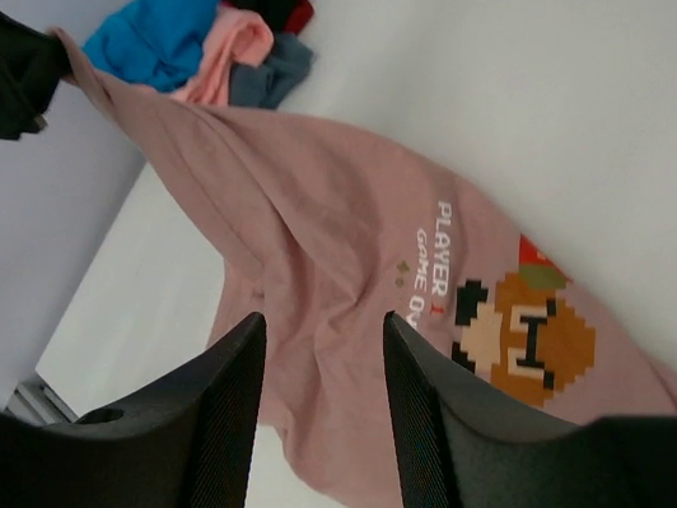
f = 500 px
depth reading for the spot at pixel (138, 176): 83 centimetres
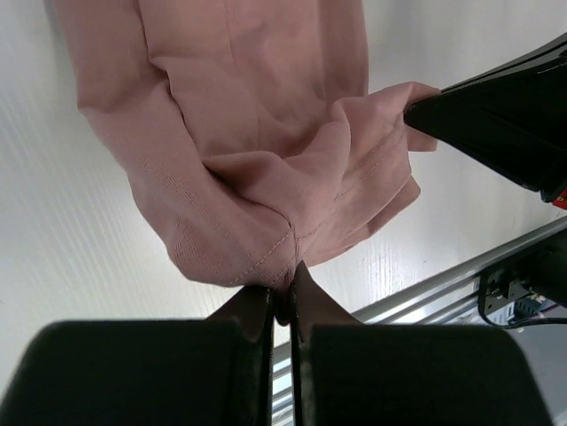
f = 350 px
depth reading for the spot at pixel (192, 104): 19 centimetres
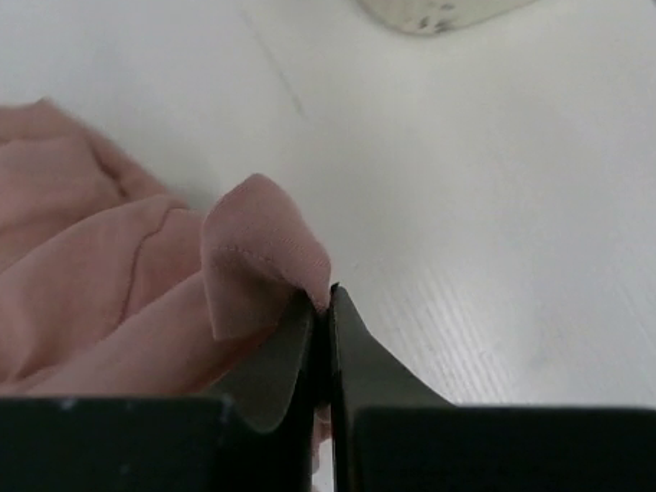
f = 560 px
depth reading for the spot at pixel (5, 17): 31 centimetres
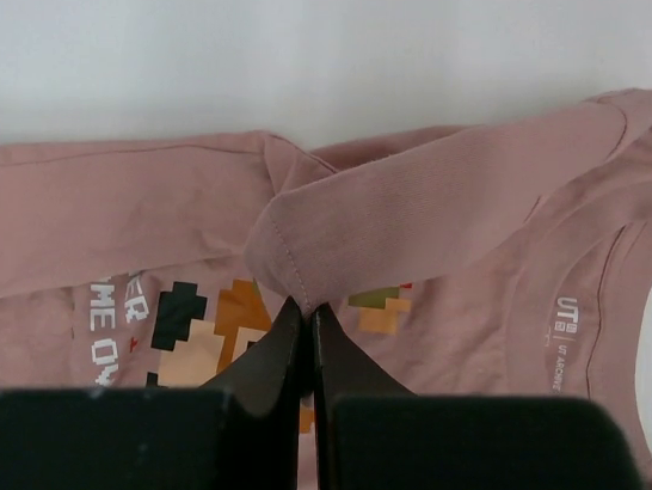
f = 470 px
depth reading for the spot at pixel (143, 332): 26 centimetres
